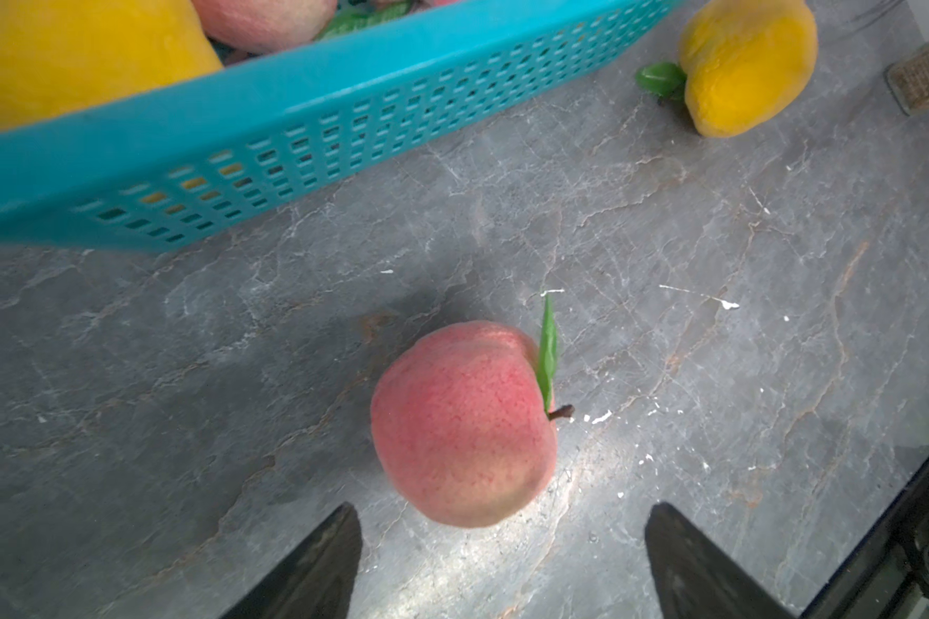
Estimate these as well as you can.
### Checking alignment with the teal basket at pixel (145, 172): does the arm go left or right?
Left.

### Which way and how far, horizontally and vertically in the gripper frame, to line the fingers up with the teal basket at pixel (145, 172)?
Left 2.8 in; up 3.2 in.

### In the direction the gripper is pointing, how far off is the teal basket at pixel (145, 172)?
Roughly 0.5 in.

